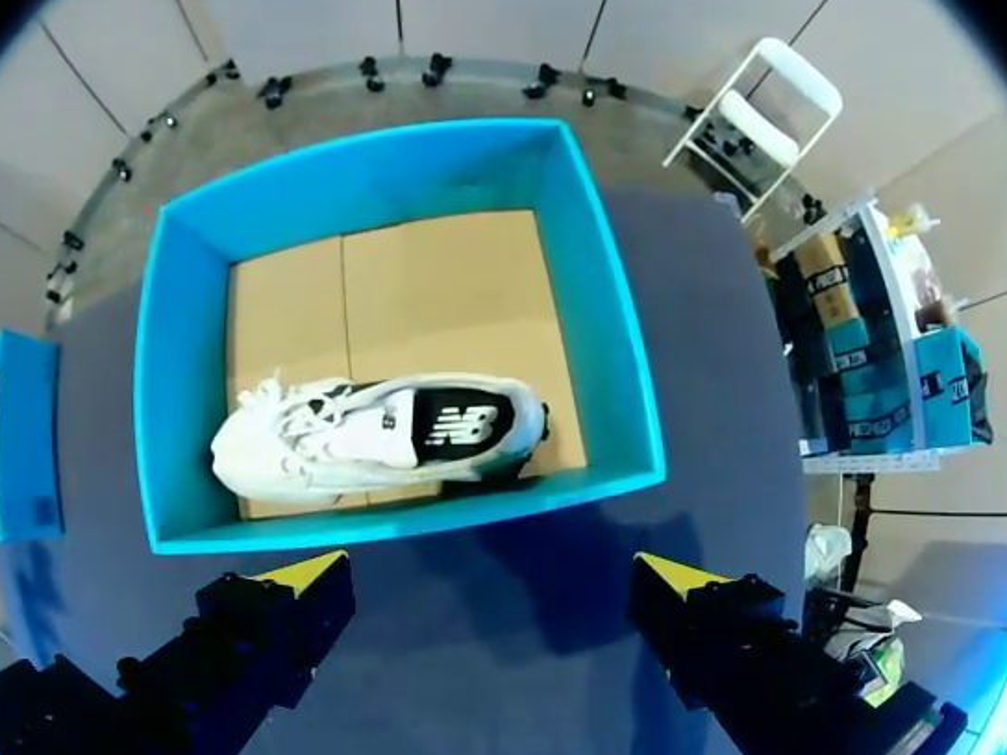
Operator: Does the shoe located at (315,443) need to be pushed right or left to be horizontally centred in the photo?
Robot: Right.
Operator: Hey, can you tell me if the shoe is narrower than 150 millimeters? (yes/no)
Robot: Yes.
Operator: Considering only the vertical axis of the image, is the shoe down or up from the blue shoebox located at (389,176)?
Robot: Down.
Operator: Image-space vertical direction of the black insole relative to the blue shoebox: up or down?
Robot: Down.
